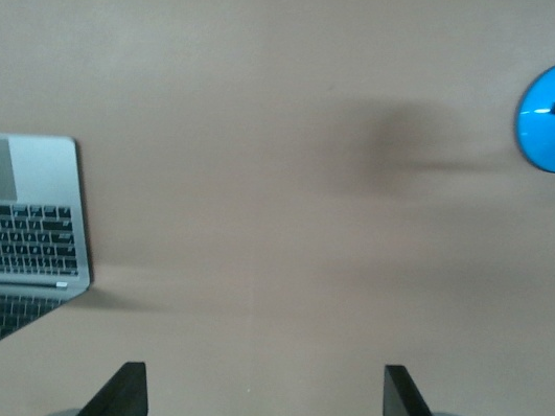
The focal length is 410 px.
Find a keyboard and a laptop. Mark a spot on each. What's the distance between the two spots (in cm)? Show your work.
Keyboard: at (3, 239), depth ≈ 55.6 cm
Laptop: at (24, 263), depth ≈ 56.7 cm
Offset across the image ≈ 4.1 cm
Depth offset = 56.7 − 55.6 = 1.1 cm
Total distance = √(offset across the image² + depth offset²) = √(4.1² + 1.1²) = 4.2 cm
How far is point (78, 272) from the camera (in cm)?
57.1
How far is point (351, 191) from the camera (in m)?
0.54
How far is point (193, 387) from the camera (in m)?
0.64
